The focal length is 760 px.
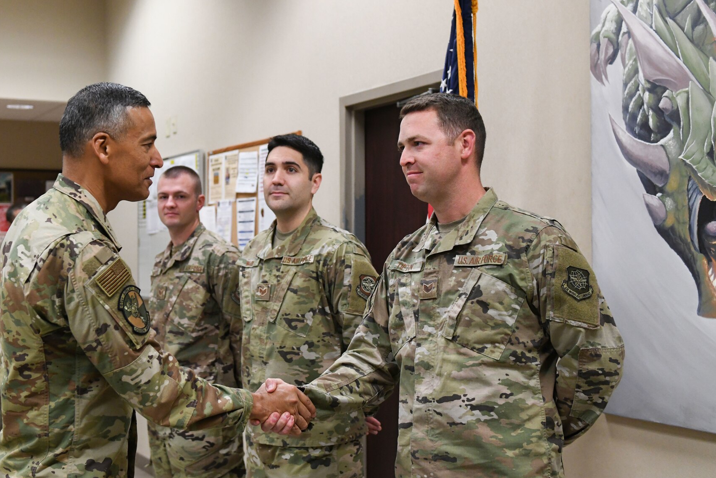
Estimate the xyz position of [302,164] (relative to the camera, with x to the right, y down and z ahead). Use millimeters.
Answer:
(-215, -287, 2960)

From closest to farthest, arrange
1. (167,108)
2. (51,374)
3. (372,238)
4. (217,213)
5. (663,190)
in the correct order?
1. (51,374)
2. (663,190)
3. (372,238)
4. (217,213)
5. (167,108)

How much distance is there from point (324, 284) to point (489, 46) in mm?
1098

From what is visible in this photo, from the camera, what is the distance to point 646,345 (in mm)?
2232

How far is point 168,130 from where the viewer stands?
18.8ft

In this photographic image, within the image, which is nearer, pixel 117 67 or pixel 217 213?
pixel 217 213

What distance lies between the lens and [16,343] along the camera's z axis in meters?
1.70

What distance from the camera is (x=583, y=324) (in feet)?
5.84

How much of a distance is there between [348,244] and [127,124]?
112cm

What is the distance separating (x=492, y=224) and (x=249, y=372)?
133 centimetres

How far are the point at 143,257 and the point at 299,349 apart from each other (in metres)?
3.57

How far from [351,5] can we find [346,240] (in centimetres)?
143

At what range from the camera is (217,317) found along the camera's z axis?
3340mm

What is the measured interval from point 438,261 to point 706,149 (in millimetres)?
811

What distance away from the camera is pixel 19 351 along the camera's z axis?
5.57 ft

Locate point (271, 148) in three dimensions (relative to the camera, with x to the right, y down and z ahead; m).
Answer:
(-0.34, -0.36, 3.04)

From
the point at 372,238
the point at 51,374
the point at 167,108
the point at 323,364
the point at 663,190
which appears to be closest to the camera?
the point at 51,374

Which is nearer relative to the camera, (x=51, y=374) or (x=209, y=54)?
(x=51, y=374)

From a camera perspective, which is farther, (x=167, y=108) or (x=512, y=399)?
(x=167, y=108)

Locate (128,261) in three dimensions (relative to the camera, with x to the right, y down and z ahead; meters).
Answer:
(-1.89, 0.19, 6.29)

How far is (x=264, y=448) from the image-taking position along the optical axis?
104 inches

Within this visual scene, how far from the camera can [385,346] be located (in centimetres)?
216

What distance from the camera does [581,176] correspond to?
250 cm
